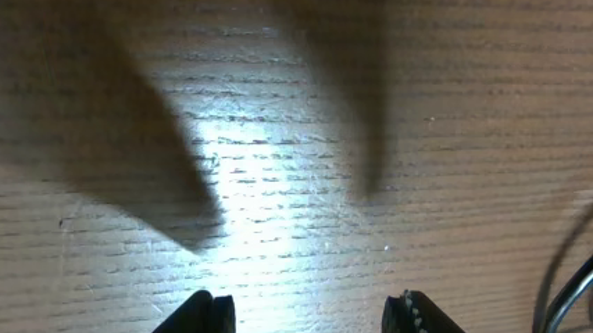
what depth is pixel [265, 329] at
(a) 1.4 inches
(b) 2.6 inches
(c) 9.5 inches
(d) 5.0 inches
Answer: (d) 5.0 inches
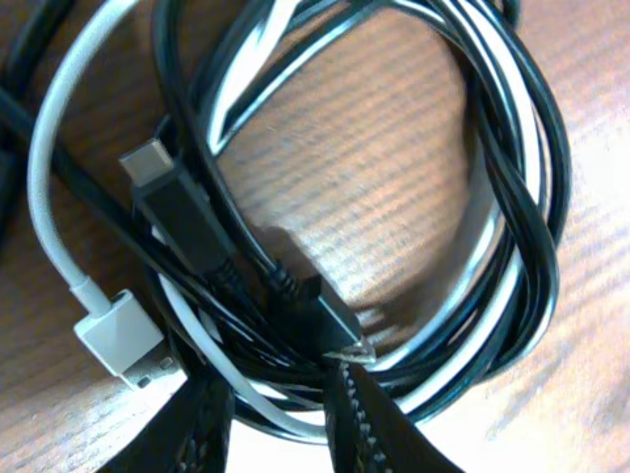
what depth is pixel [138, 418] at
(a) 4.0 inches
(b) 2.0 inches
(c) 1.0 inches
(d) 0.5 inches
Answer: (a) 4.0 inches
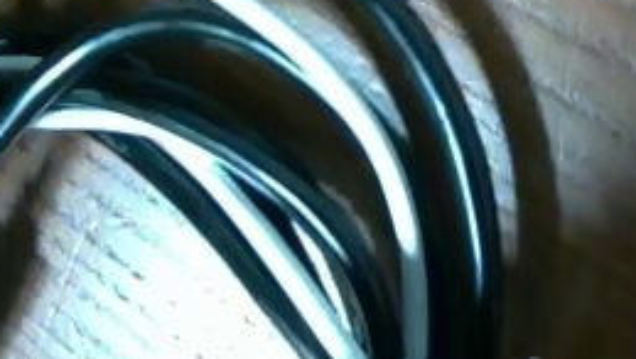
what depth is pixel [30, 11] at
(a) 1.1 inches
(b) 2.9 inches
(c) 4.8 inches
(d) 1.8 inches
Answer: (c) 4.8 inches
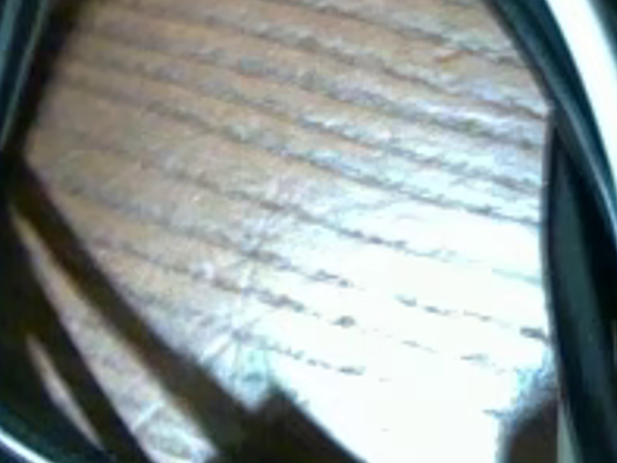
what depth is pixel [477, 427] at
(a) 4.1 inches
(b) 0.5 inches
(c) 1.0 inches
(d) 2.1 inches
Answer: (a) 4.1 inches
